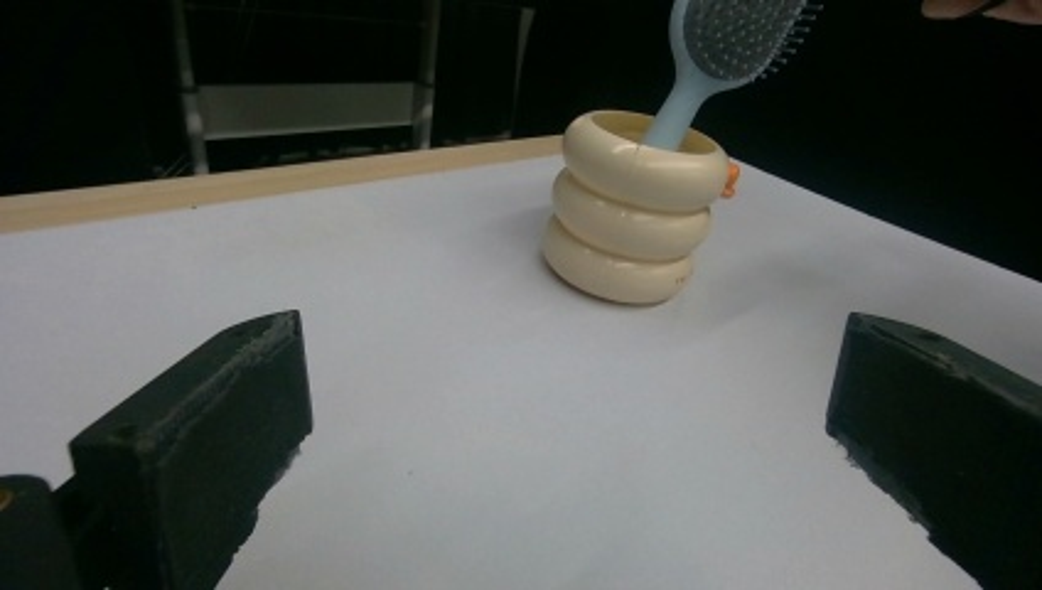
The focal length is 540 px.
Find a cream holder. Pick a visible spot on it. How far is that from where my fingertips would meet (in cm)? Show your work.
Where the fingertips would meet: pixel (566, 330), depth ≈ 11.4 cm
Cream holder: pixel (635, 190), depth ≈ 29.6 cm
Ahead = object depth − fingertip depth = 29.6 − 11.4 = 18.2 cm
Right of the fingertips ≈ 5.4 cm
Down from the fingertips ≈ -6.5 cm
Total distance = √(ahead² + right² + down²) = √(18.2² + 5.4² + (-6.5)²) = 20.1 cm
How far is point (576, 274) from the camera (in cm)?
33.3
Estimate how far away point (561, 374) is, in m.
0.279
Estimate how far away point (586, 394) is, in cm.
27.1
